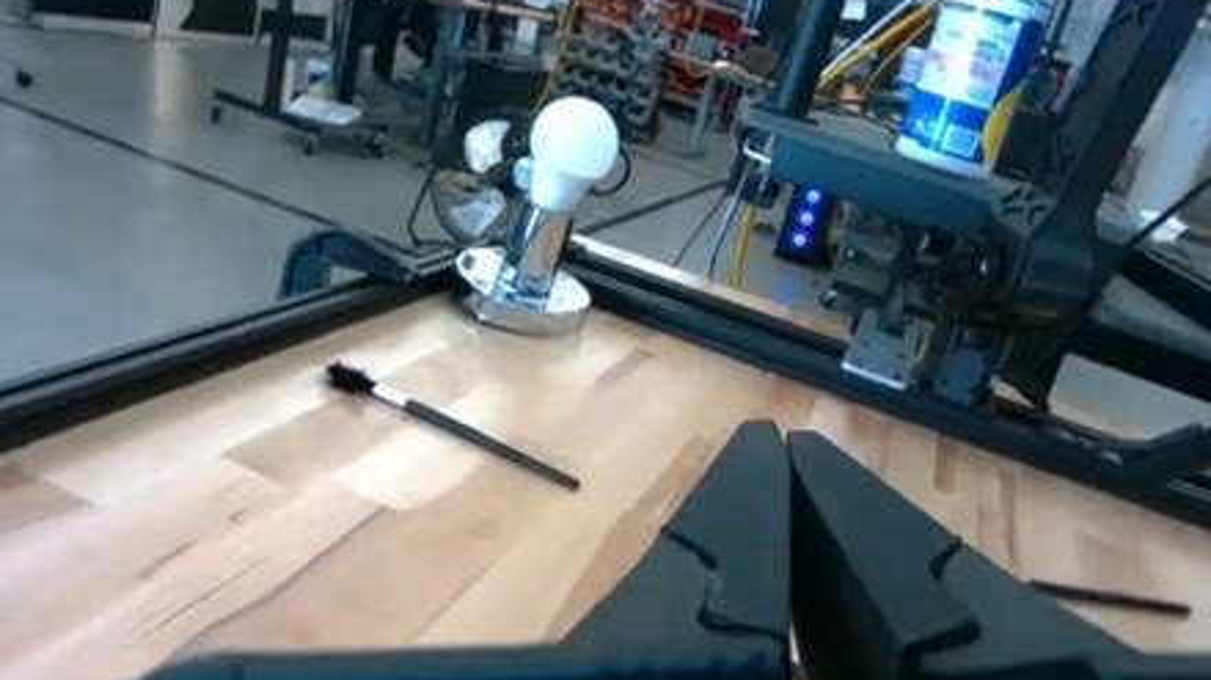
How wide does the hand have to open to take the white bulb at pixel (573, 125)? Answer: 0.056 meters.
